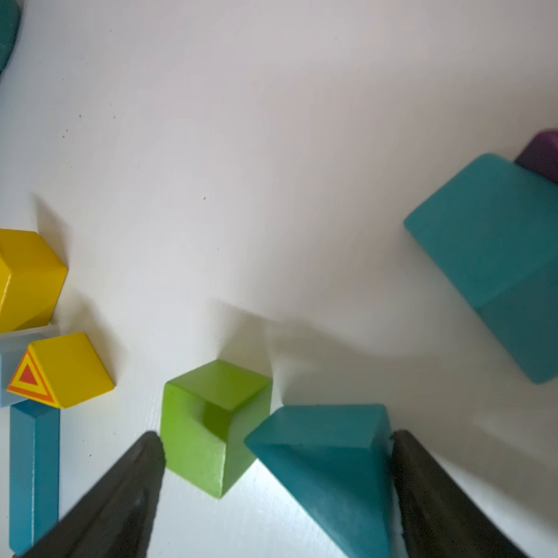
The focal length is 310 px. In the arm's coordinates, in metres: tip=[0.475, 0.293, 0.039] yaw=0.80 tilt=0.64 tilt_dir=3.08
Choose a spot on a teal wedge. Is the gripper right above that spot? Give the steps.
Teal wedge: pixel (325, 464)
Going straight down, the gripper lands at: (272, 452)
Gap right in the image: about 0.018 m
Gap up in the image: about 0.002 m
Image right, in the arm's axes = (cos(yaw), sin(yaw)) = (cos(0.80), sin(0.80)) = (0.697, 0.717)
Image up, in the arm's axes = (-sin(yaw), cos(yaw)) = (-0.717, 0.697)
Move = gap right * image right + gap up * image up = 0.018 * (0.697, 0.717) + 0.002 * (-0.717, 0.697) = (0.011, 0.014) m
New position = tip + move = (0.475, 0.293) + (0.011, 0.014) = (0.486, 0.307) m
Length of the move = sqrt(0.011^2 + 0.014^2) = 0.018 m
Lined up (within 0.02 m)? 0.018 < 0.02, so yes
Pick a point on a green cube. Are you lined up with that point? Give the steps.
Green cube: pixel (211, 425)
Going straight down, the gripper lands at: (272, 452)
Gap right in the image: about -0.021 m
Gap up in the image: about 0.005 m
Image right, in the arm's axes = (cos(yaw), sin(yaw)) = (cos(0.80), sin(0.80)) = (0.697, 0.717)
Image up, in the arm's axes = (-sin(yaw), cos(yaw)) = (-0.717, 0.697)
Move = gap right * image right + gap up * image up = -0.021 * (0.697, 0.717) + 0.005 * (-0.717, 0.697) = (-0.018, -0.012) m
New position = tip + move = (0.475, 0.293) + (-0.018, -0.012) = (0.457, 0.281) m
Length of the move = sqrt((-0.018)^2 + (-0.012)^2) = 0.022 m
Lined up (within 0.02 m)? 0.022 >= 0.02, so no
